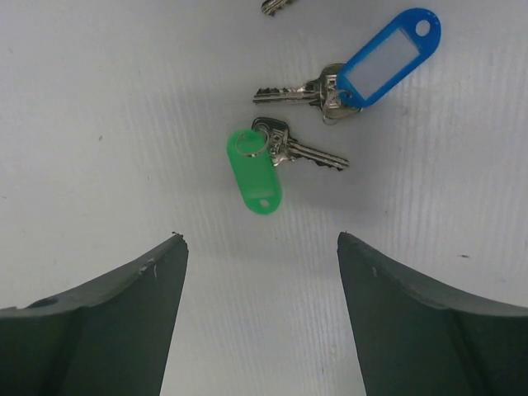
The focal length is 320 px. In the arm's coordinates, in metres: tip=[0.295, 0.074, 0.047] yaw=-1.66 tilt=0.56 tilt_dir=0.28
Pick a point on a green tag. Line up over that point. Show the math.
Green tag: at (248, 154)
Where the gripper would land: (277, 210)
Gap right in the image ~ -0.015 m
Gap up in the image ~ 0.033 m
Image right, in the arm's axes = (cos(yaw), sin(yaw)) = (cos(-1.66), sin(-1.66)) = (-0.089, -0.996)
Image up, in the arm's axes = (-sin(yaw), cos(yaw)) = (0.996, -0.089)
Move = gap right * image right + gap up * image up = -0.015 * (-0.089, -0.996) + 0.033 * (0.996, -0.089) = (0.034, 0.012) m
Goal = tip + move = (0.295, 0.074) + (0.034, 0.012) = (0.329, 0.086) m
Length of the move = sqrt(0.034**2 + 0.012**2) = 0.036 m
Lined up before the move (within 0.02 m)? 0.036 >= 0.02, so no
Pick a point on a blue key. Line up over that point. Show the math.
Blue key: at (409, 39)
Where the gripper would land: (277, 210)
Gap right in the image ~ 0.059 m
Gap up in the image ~ 0.087 m
Image right, in the arm's axes = (cos(yaw), sin(yaw)) = (cos(-1.66), sin(-1.66)) = (-0.089, -0.996)
Image up, in the arm's axes = (-sin(yaw), cos(yaw)) = (0.996, -0.089)
Move = gap right * image right + gap up * image up = 0.059 * (-0.089, -0.996) + 0.087 * (0.996, -0.089) = (0.081, -0.067) m
Goal = tip + move = (0.295, 0.074) + (0.081, -0.067) = (0.376, 0.007) m
Length of the move = sqrt(0.081**2 + (-0.067)**2) = 0.105 m
Lined up before the move (within 0.02 m)? 0.105 >= 0.02, so no
